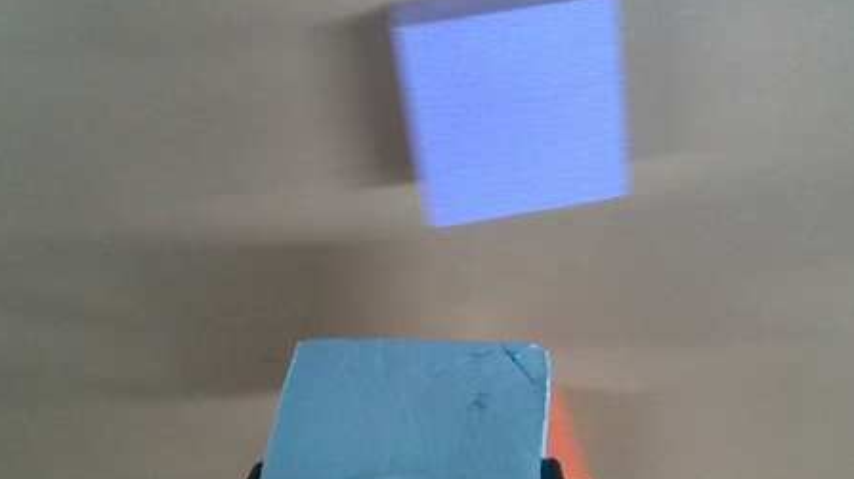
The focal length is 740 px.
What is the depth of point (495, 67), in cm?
20.6
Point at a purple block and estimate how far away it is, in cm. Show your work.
Location: (512, 102)
Edges: (406, 117), (623, 83)
Size in the image = √((623 - 406)² + (117 - 83)²) = 220 px
Physical size ≈ 6.3 cm
Distance from the camera = focal length · physical size / size in the image = 740 · 6.3 / 220 = 21.2 cm
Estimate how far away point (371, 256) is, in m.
0.295
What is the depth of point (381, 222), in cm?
29.0
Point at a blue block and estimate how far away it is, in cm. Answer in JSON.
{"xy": [404, 464], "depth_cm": 13.4}
